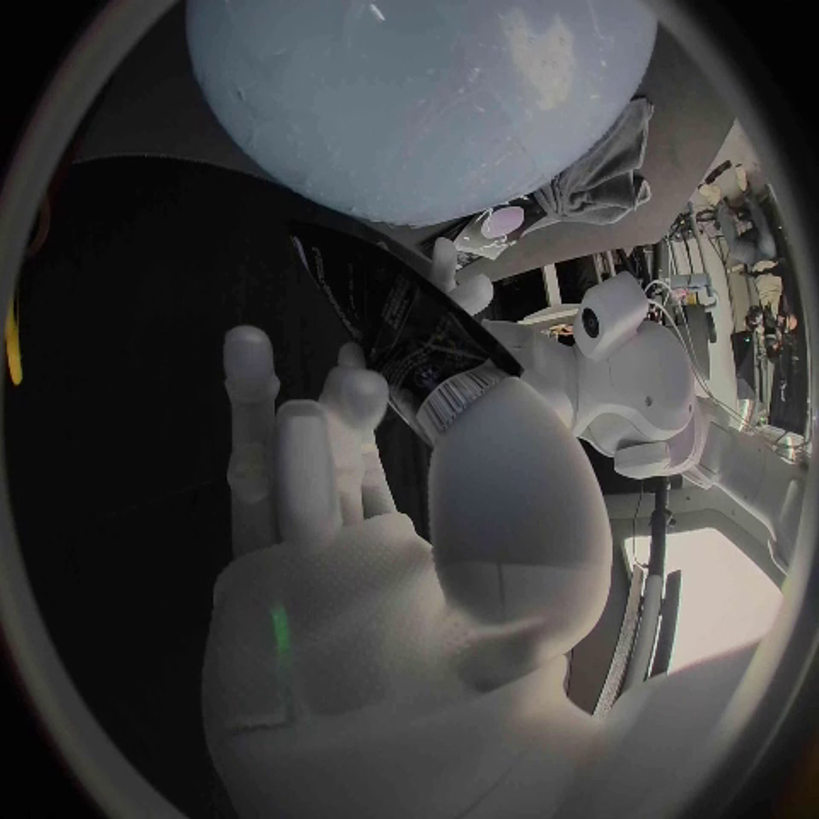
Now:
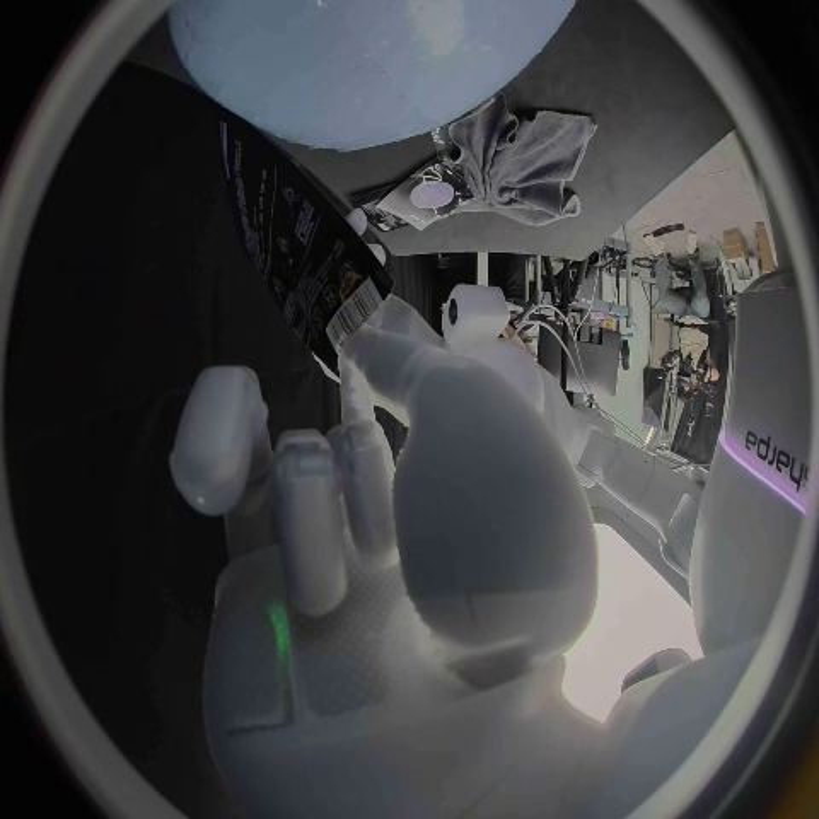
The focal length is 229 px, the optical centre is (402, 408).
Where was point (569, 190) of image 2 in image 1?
[638, 177]
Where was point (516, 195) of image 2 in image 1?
[587, 198]
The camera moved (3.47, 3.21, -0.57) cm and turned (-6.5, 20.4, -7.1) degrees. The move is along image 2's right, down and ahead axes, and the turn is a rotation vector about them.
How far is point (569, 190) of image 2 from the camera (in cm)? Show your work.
Same point in image 1: (638, 177)
Lens distortion: too large to triangulate
Depth ≈ 26.7 cm
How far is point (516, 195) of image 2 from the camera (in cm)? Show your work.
Same point in image 1: (587, 198)
Lens distortion: too large to triangulate
Depth ≈ 31.1 cm
